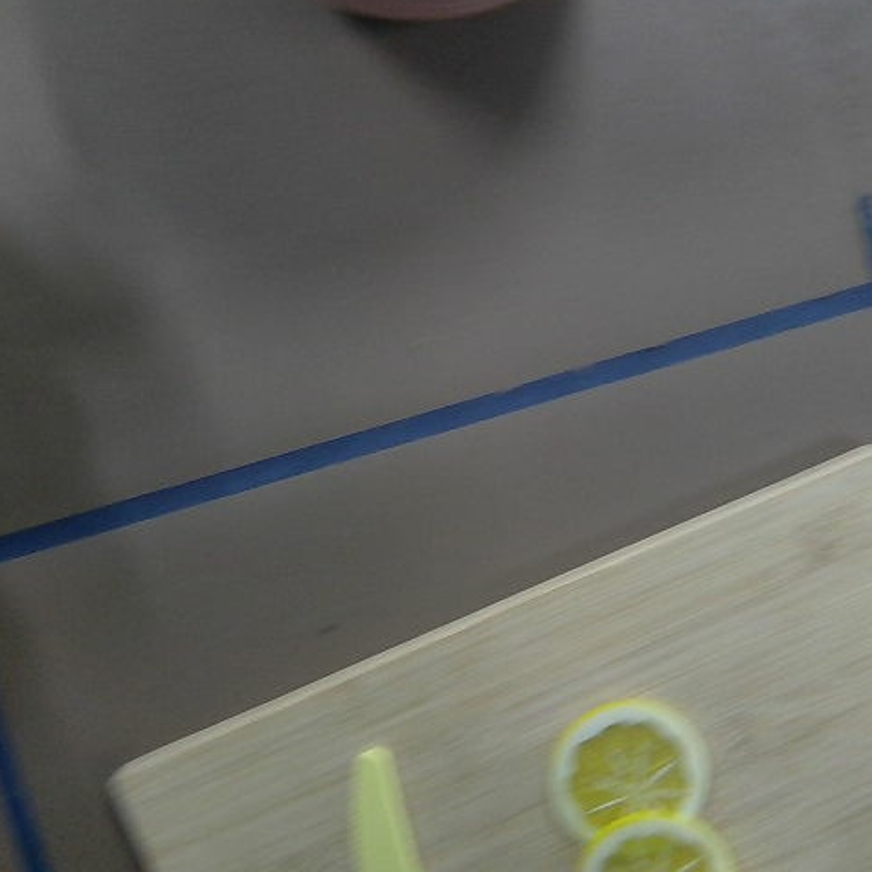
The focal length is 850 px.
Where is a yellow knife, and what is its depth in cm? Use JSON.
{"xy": [386, 845], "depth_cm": 32.0}
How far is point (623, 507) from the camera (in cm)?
34.6
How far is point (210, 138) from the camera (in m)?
0.343
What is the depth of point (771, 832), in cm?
33.0
